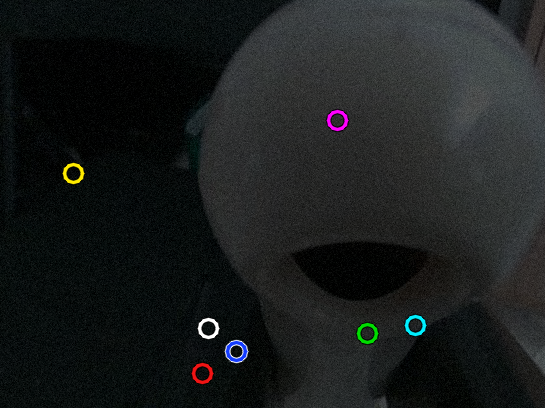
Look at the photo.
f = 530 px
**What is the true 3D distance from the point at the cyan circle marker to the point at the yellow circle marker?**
74.0 cm.

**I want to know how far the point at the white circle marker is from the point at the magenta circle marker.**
3.1 cm.

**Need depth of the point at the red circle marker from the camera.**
6.1 cm.

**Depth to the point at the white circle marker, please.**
6.6 cm.

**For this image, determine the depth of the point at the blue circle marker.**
6.3 cm.

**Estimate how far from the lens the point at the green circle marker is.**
6.0 cm.

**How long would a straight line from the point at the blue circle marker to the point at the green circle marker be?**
1.6 cm.

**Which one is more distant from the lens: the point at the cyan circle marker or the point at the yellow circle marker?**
The point at the yellow circle marker.

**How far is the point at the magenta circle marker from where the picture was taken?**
5.5 cm.

